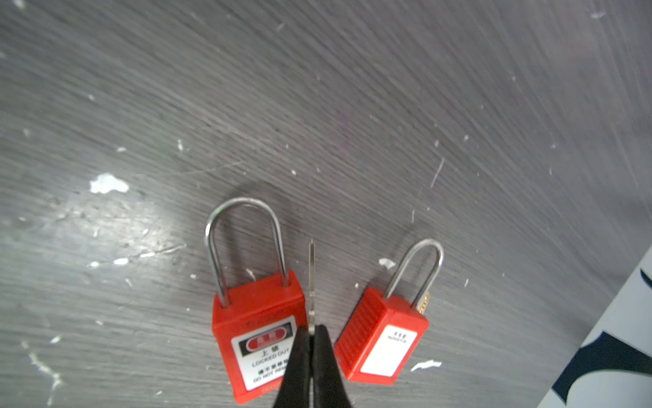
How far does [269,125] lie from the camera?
0.094 meters

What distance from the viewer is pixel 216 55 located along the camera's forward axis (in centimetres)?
8.1

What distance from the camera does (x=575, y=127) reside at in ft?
0.534

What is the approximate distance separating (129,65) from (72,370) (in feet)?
0.382

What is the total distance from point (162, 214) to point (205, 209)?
0.015 meters

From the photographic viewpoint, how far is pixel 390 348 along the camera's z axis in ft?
0.431

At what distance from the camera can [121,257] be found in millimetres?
89

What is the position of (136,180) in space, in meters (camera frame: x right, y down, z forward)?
(-0.064, -0.009, 0.084)

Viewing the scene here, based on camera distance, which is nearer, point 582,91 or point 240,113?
point 240,113

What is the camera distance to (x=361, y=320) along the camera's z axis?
0.433 ft

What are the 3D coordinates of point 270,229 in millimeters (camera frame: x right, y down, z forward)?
(-19, 10, 107)

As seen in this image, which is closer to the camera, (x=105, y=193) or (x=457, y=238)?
(x=105, y=193)

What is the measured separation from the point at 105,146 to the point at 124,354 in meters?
0.084

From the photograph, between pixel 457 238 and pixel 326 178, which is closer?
pixel 326 178

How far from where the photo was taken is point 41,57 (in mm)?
67

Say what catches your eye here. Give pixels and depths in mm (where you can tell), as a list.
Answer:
- printed padlock (254, 307): 95 mm
- worktop (352, 105): 103 mm
- key (311, 275)
- blank padlock (370, 318): 127 mm

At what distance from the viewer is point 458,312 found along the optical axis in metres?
0.180

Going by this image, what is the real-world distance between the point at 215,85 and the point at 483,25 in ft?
0.434
